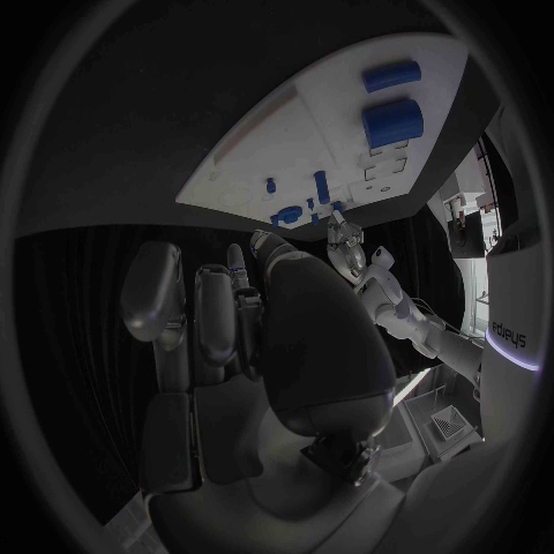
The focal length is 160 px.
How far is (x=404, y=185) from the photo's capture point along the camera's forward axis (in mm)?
253

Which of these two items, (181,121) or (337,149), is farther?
(337,149)

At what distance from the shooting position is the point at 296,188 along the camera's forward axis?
9.29 inches

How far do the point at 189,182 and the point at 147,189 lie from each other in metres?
0.071

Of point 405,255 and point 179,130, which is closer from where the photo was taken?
point 179,130

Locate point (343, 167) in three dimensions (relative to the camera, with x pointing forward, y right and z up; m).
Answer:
(0.212, 0.113, 0.140)

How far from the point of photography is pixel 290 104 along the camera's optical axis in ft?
0.316

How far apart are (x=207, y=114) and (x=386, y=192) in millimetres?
374

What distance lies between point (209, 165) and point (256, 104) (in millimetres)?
85

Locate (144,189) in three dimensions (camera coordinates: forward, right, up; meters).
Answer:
(0.168, -0.188, 0.102)

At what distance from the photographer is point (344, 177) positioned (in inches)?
9.45

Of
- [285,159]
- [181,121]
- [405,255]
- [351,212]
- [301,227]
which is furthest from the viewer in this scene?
[405,255]

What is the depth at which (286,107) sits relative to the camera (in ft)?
0.325

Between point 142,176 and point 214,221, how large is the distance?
0.203 metres

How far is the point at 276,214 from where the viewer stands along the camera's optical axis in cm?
36.8

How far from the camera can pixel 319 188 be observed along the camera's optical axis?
20.0 cm

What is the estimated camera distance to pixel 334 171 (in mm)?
199

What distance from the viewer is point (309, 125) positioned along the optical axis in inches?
4.69

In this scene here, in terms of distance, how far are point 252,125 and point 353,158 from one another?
0.161 metres

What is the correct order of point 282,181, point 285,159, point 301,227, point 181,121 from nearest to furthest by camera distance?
point 181,121
point 285,159
point 282,181
point 301,227

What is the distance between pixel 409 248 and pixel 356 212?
40.45 inches

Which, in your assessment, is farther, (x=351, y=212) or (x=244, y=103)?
(x=351, y=212)

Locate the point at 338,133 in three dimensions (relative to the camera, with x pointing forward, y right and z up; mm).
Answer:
(143, 77, 135)
